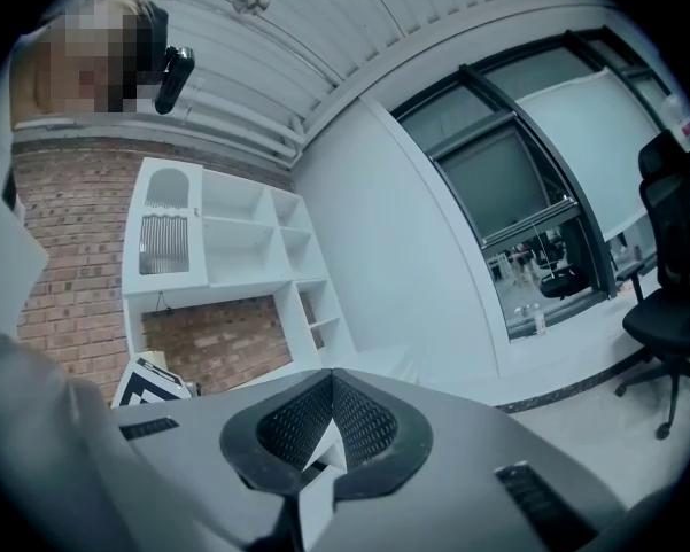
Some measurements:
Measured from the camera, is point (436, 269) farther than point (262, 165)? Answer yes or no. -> no
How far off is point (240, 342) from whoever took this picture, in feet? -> 2.5 ft
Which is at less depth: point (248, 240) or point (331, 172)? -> point (248, 240)
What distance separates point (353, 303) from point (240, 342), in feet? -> 2.6 ft
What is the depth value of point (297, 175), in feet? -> 5.1 ft
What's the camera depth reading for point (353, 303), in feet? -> 4.1 ft
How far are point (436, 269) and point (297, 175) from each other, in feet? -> 4.9 ft
